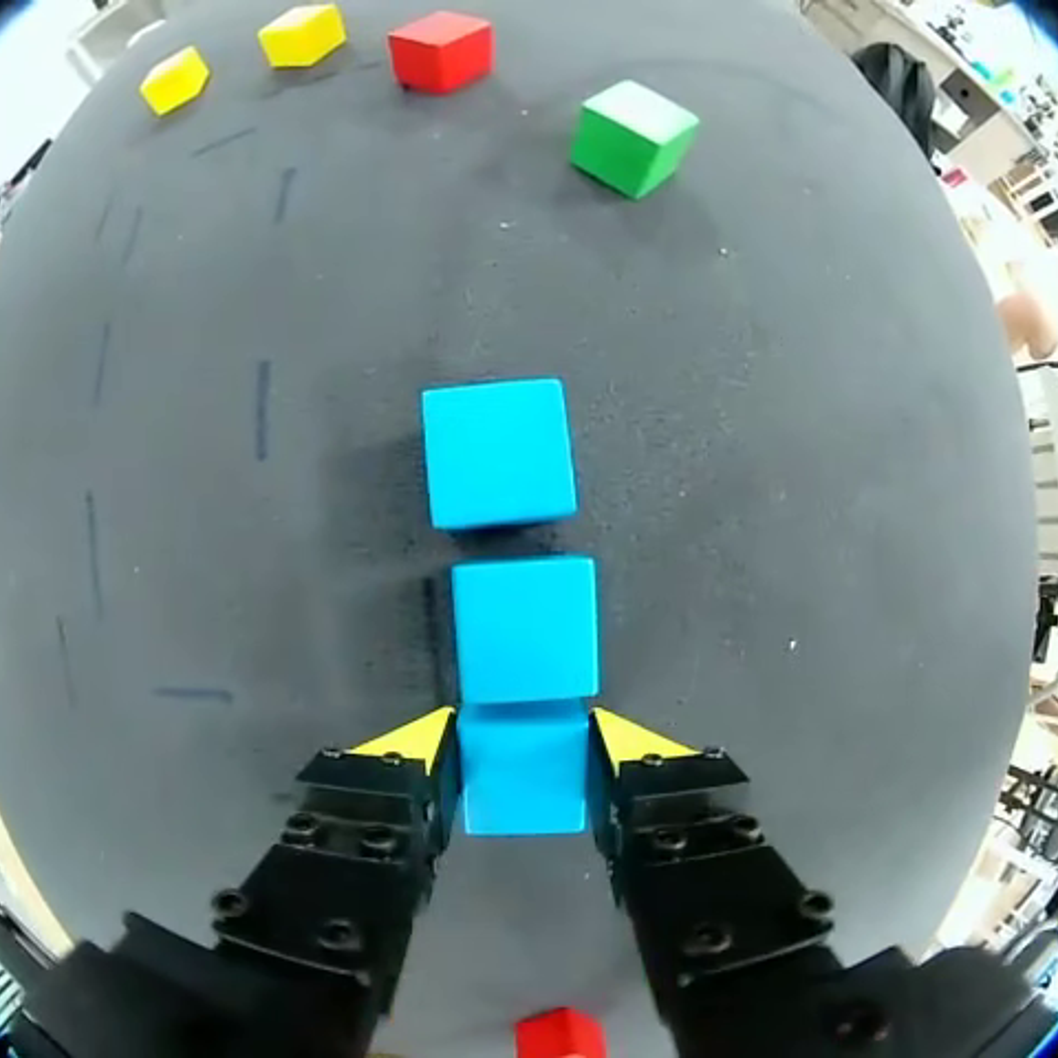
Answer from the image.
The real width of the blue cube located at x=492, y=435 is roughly 30 mm.
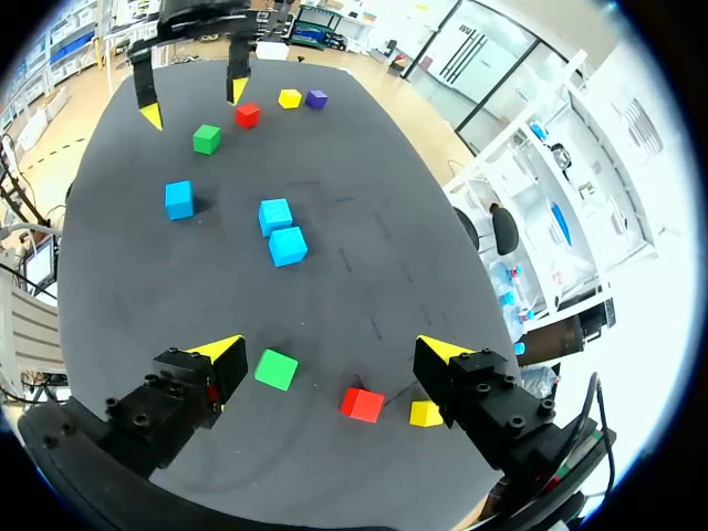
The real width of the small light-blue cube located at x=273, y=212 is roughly 34 mm.
